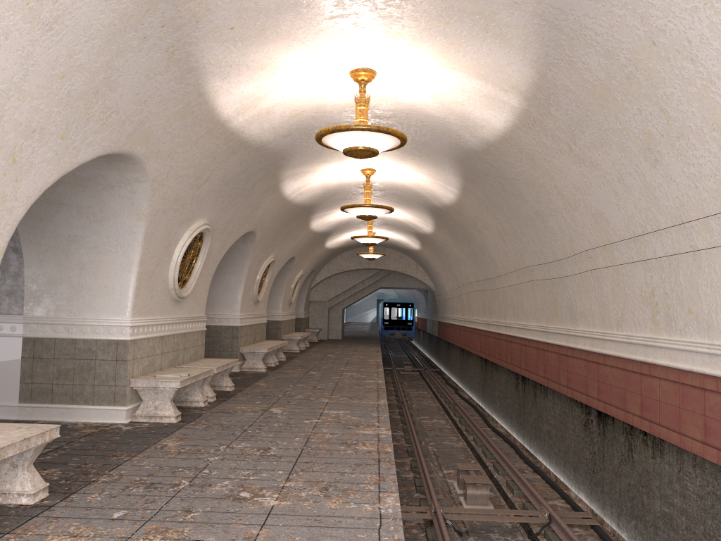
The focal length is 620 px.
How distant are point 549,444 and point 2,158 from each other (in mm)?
8424

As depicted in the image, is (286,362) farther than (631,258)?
Yes

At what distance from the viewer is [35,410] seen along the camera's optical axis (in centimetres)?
740

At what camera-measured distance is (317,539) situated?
3823mm

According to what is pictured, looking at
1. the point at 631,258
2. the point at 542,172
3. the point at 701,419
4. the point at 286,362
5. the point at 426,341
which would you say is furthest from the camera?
the point at 426,341

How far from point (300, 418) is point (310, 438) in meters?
1.20

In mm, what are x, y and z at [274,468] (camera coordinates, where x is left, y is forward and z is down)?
(759, 5491, 1737)

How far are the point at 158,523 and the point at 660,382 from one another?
14.8 feet

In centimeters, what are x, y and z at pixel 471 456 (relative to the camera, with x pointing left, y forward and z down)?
(-196, 1103, 329)

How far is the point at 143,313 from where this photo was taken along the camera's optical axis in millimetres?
7874

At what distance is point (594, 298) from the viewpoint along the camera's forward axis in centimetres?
748

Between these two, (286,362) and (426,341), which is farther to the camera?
(426,341)

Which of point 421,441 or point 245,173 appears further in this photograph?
point 421,441

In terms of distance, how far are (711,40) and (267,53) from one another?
12.6 feet

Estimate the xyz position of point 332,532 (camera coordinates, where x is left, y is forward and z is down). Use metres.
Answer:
(0.18, 3.95, 1.66)

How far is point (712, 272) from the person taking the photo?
4.82 m

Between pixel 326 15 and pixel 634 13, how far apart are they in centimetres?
260

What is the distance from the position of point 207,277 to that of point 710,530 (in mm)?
7915

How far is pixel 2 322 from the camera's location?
7.45 metres

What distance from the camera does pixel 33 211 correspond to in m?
7.17

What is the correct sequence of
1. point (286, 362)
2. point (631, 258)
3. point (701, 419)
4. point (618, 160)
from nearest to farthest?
point (701, 419)
point (618, 160)
point (631, 258)
point (286, 362)

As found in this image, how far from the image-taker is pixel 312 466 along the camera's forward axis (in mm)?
5575

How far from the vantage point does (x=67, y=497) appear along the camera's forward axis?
452 cm
